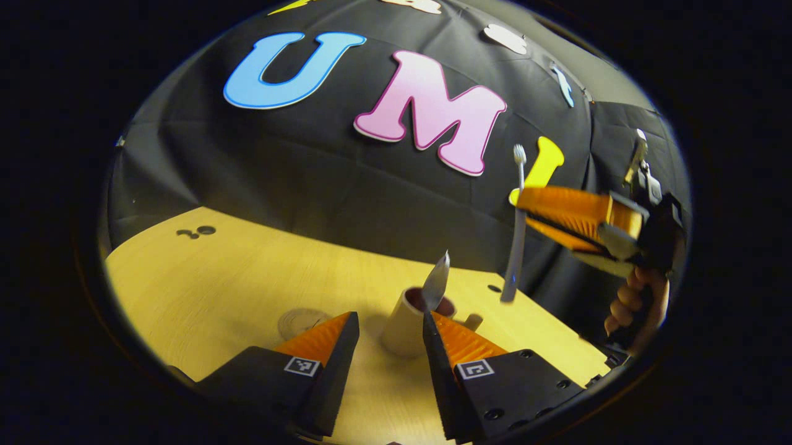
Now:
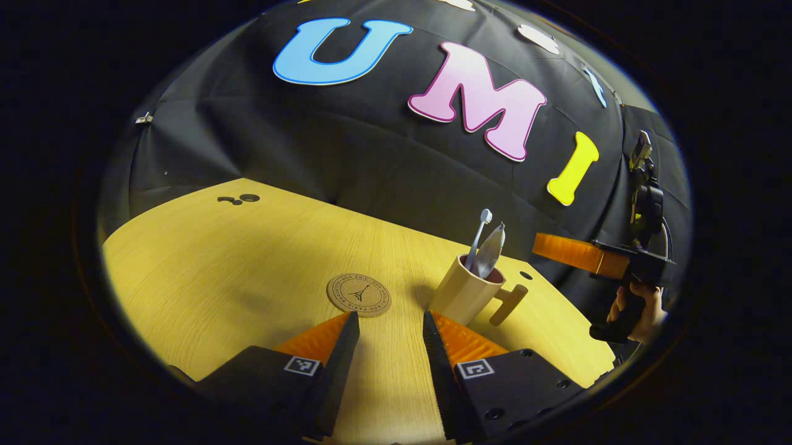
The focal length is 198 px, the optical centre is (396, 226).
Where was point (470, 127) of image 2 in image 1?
[421, 144]
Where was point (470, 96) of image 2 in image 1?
[422, 109]
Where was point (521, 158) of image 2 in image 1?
[478, 172]
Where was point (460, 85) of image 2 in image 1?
[411, 98]
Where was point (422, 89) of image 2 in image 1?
[370, 107]
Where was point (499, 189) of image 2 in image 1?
[456, 206]
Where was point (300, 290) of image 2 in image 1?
[254, 328]
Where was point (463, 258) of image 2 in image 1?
[409, 292]
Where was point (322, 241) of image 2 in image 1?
[275, 275]
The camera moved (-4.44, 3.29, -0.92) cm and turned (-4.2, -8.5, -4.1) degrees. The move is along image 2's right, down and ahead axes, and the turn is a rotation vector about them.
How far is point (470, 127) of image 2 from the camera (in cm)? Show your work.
In image 1: (421, 144)
Lens distortion: too large to triangulate
Depth: about 40.6 cm
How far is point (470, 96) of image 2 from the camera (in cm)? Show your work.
In image 1: (422, 109)
Lens distortion: too large to triangulate
Depth: about 35.8 cm
